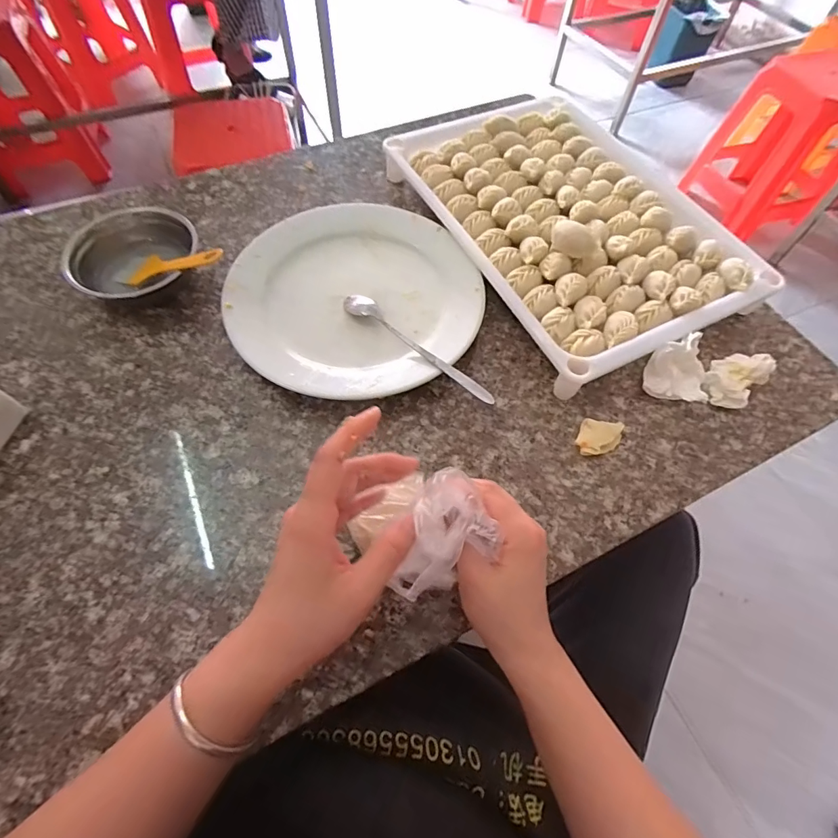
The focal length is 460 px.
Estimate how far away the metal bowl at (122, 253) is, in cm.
46.8
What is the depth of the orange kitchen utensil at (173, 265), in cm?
44.2
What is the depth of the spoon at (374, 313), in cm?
41.9
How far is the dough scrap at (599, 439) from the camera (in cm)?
40.0
